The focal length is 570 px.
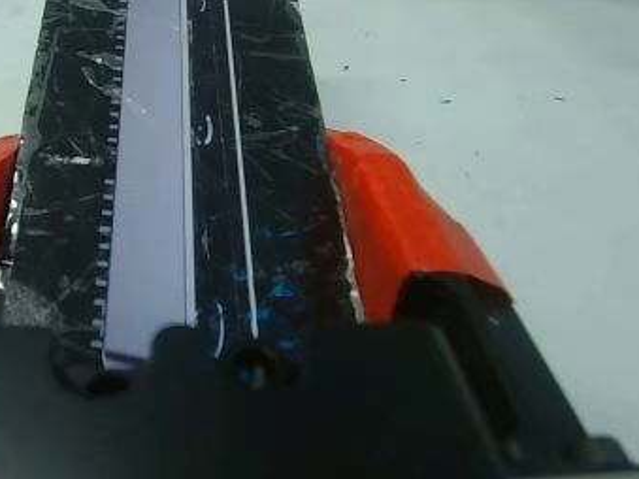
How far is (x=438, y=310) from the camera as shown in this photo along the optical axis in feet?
0.288

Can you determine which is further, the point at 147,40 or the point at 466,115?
the point at 466,115

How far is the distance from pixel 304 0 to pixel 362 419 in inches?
6.99

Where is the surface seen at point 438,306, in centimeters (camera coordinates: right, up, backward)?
(1.6, -0.9, -8.8)

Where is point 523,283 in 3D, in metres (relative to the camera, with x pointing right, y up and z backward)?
(0.046, -0.010, -0.148)

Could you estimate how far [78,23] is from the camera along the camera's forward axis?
0.117 meters

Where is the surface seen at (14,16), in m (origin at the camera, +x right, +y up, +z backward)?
(-0.099, 0.074, -0.167)

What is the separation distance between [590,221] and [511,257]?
0.027m

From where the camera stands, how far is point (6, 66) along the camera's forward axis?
0.154 metres

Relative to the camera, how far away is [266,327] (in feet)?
0.306

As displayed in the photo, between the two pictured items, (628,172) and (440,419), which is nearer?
(440,419)

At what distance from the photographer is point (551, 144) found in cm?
17.9

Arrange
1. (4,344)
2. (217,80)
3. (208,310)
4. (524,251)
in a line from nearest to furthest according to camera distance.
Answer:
(4,344), (208,310), (217,80), (524,251)

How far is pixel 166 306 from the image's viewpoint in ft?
0.295

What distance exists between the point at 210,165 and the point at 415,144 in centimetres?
7.9

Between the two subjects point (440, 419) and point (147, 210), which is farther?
point (147, 210)

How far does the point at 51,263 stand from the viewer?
0.088 metres

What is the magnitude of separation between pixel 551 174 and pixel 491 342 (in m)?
0.104

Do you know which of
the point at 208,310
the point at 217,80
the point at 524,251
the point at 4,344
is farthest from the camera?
the point at 524,251

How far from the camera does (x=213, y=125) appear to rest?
112 mm

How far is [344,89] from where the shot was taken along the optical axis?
0.580ft

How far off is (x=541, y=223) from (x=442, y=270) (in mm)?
82

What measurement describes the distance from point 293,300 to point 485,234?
7.3 cm
